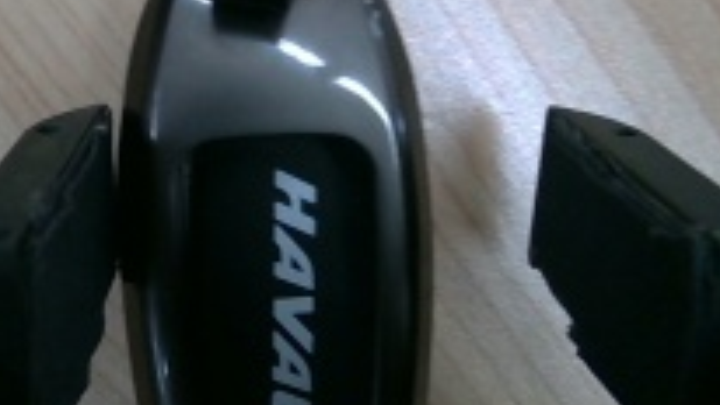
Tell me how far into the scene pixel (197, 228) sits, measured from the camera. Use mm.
Approximately 91 mm
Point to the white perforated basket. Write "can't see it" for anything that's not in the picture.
can't see it
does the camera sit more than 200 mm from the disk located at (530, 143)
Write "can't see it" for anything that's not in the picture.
can't see it
